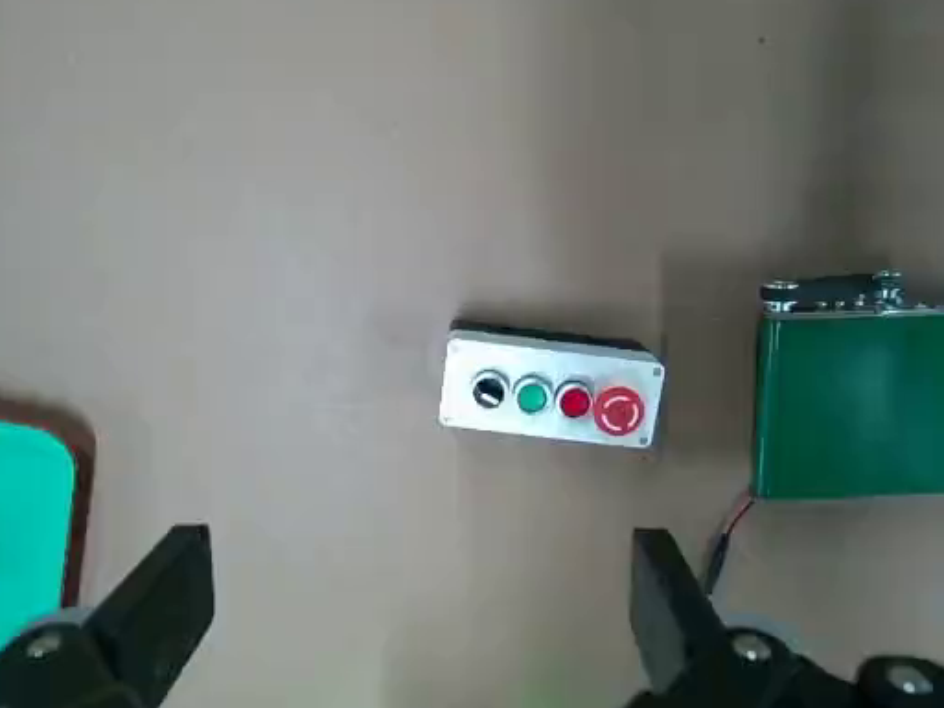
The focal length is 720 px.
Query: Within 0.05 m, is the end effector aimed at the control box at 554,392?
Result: no
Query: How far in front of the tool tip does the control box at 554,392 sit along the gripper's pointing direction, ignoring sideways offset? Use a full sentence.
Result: The forward distance from the fingertips along the approach axis to the control box at 554,392 is 39.4 cm.
